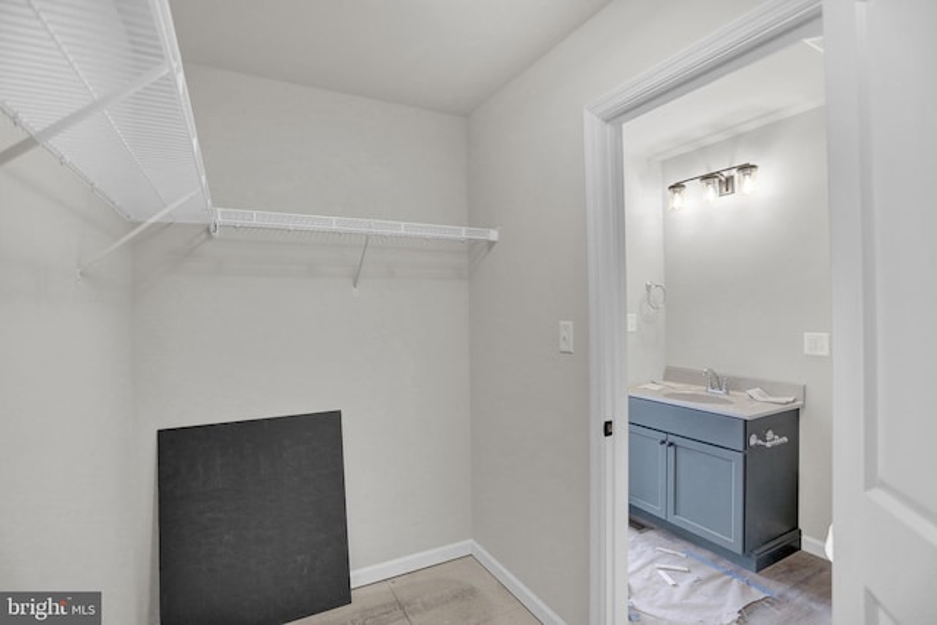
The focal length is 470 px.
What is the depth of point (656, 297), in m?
3.49
